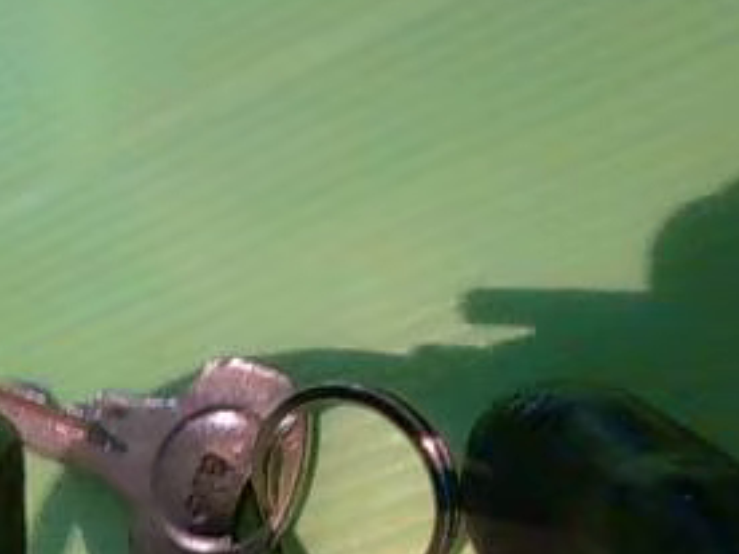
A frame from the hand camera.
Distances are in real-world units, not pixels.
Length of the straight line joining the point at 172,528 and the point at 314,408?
Approximately 0.020 meters.

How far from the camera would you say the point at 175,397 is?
That's 0.121 meters.

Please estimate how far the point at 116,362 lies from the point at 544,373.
Roughly 0.049 meters.

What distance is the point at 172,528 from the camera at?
Maybe 0.113 meters.

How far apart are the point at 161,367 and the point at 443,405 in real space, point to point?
Looks like 0.033 meters.

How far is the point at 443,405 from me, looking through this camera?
Depth: 0.117 meters.

